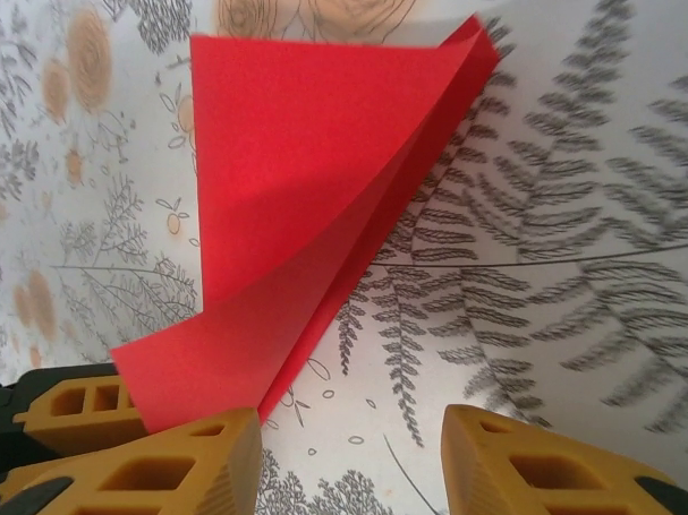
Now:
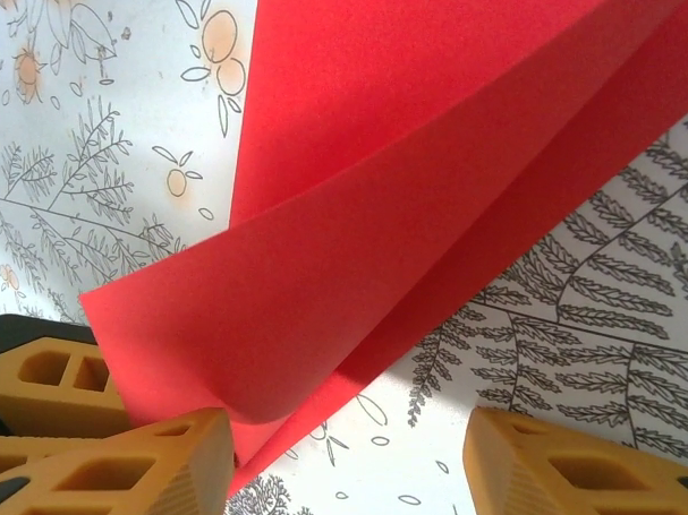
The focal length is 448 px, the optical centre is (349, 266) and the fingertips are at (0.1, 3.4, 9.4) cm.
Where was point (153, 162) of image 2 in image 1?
[157, 212]
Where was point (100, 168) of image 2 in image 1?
[124, 225]
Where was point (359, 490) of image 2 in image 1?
[322, 443]
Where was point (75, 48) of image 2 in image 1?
[102, 141]
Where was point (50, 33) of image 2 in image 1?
[86, 135]
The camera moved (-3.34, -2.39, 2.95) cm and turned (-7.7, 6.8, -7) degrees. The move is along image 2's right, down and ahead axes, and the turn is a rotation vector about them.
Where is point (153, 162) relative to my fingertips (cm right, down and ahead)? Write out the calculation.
Same point in image 1: (157, 212)
Lens distortion: small
With the camera's turn undone = (157, 212) rotated by (7.7, -6.8, 7) degrees = (96, 115)
Disparity in x = 96 - 153 = -57 px
Pixels from centre = 96 - 349 = -253 px
Depth = (focal length * move right - pixels from centre * move ahead) / disparity = (448 * (-3.34) - (-253) * 2.95) / (-57) = (-1496.32 - (-746.35)) / (-57) = -749.97 / (-57) = 13.2 cm
Right of the camera = (x - centre x) * depth / focal length = (153 - 349) * 13.2 / 448 = -5.8 cm
Down from the camera = (y - centre y) * depth / focal length = (162 - 266) * 13.2 / 448 = -3.1 cm
From the fingertips = (right, down, depth) - fingertips = (-5.8, -3.1, 13.2) - (0.1, 3.4, 9.4) = (-5.9, -6.5, 3.8) cm
Between the fingers? no
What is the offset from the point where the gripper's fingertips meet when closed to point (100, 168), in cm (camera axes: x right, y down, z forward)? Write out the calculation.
Same point in image 1: (124, 225)
Lens distortion: small
With the camera's turn undone = (124, 225) rotated by (7.7, -6.8, 7) degrees = (57, 124)
Disparity in y = 124 - 168 = -44 px
Pixels from centre = 124 - 266 = -142 px
Depth = (focal length * move down - pixels from centre * move ahead) / disparity = (448 * (-2.39) - (-142) * 2.95) / (-44) = (-1070.72 - (-418.9)) / (-44) = -651.82 / (-44) = 14.8 cm
Right of the camera = (x - centre x) * depth / focal length = (100 - 349) * 14.8 / 448 = -8.2 cm
Down from the camera = (y - centre y) * depth / focal length = (168 - 266) * 14.8 / 448 = -3.2 cm
From the fingertips = (right, down, depth) - fingertips = (-8.2, -3.2, 14.8) - (0.1, 3.4, 9.4) = (-8.3, -6.6, 5.4) cm
Between the fingers? no
